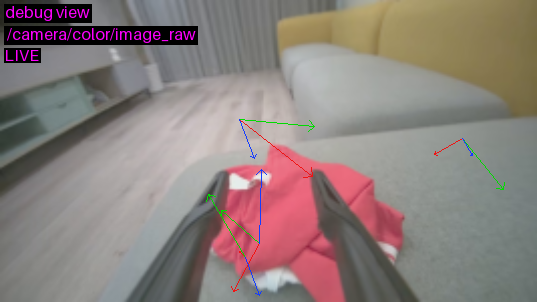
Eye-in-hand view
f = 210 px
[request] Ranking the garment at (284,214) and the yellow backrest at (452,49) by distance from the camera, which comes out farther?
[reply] yellow backrest
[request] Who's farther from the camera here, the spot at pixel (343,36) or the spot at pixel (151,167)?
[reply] spot at pixel (343,36)
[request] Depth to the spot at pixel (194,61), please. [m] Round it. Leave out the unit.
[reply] 3.3
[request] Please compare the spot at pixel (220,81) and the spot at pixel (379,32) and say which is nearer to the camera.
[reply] spot at pixel (379,32)
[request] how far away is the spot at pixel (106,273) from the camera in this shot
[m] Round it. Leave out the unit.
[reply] 0.6
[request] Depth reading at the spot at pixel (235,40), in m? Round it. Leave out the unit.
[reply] 3.1
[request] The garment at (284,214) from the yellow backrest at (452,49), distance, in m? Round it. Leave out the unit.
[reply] 1.1
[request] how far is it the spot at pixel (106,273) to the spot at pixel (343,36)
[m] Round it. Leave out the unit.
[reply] 2.4
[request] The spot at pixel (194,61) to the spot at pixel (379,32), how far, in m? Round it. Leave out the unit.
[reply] 2.8
